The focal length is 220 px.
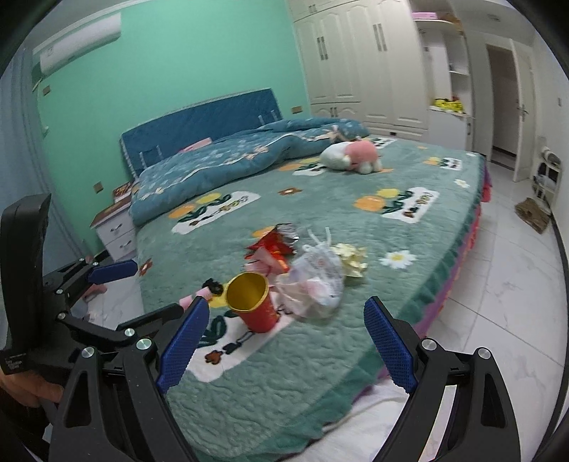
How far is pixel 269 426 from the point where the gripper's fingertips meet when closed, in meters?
0.201

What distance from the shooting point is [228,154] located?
1.196 meters

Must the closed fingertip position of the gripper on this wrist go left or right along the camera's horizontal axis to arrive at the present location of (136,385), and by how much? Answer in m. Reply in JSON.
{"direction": "left", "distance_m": 0.050}

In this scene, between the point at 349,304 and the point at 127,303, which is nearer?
the point at 349,304

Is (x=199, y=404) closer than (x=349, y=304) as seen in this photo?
Yes

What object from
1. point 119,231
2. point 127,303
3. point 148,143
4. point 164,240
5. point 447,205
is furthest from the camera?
point 148,143

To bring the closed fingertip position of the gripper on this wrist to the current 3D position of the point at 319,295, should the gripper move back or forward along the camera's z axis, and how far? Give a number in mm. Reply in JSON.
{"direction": "forward", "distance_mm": 185}

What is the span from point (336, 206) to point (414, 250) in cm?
27.7

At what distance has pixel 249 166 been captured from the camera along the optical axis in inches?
41.02

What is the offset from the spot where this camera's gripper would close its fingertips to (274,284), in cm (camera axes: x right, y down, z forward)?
(-2.0, 4.5, 28.1)

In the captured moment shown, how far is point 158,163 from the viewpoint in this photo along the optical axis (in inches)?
57.03

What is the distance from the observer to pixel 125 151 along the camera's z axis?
59.11 inches

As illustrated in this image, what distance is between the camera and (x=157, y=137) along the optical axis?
1650mm

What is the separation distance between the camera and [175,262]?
1.817ft

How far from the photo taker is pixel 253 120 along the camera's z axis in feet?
7.102

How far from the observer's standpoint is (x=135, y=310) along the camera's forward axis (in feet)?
3.624

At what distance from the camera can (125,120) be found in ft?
4.696

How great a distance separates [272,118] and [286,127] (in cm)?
78.0

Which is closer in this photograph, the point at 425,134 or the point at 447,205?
the point at 447,205

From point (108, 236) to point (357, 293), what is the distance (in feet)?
6.334

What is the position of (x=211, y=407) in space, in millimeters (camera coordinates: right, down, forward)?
(-102, 232, 229)

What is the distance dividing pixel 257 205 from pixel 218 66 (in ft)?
6.928

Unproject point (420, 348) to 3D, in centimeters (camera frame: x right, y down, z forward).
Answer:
(5.5, 4.3, 6.8)

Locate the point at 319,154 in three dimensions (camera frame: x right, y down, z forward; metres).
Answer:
(0.207, -0.512, 1.222)

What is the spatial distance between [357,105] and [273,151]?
1.759 metres

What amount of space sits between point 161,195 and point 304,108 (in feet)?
8.095

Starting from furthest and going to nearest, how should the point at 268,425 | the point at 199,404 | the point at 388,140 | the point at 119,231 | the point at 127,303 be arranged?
the point at 119,231 > the point at 388,140 > the point at 127,303 > the point at 199,404 > the point at 268,425
